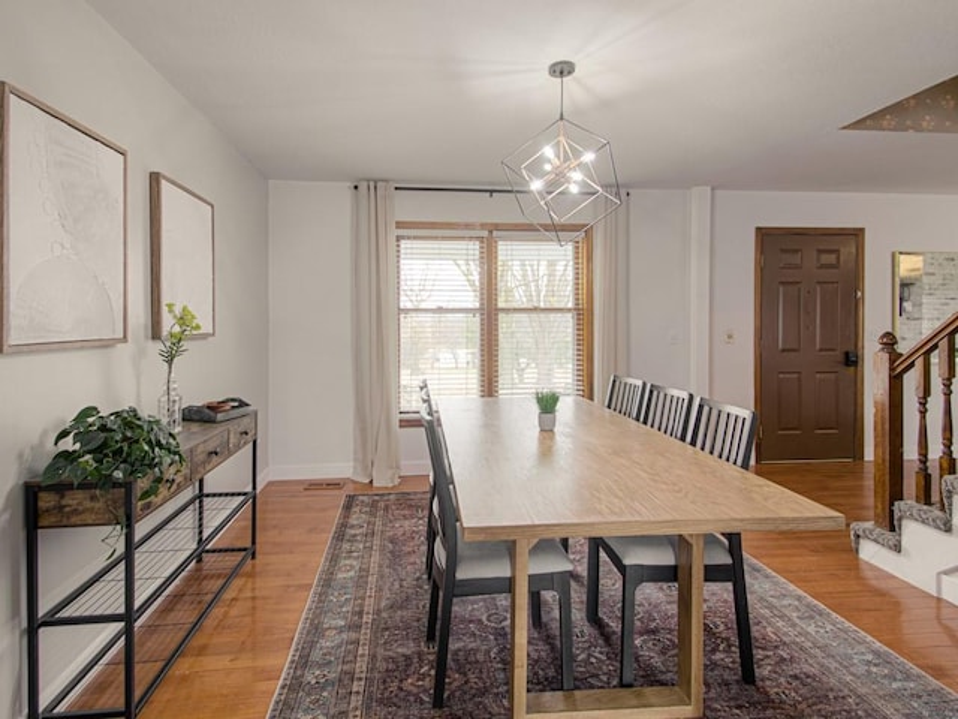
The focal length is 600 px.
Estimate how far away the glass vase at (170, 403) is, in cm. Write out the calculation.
Opposite edges: (173, 374), (173, 432)
Actual size ≈ 23.8 cm
Apparent size = 432 − 374 = 58 px
Distance = focal length × actual size / apparent size = 600 × 23.8 / 58 = 246.2 cm
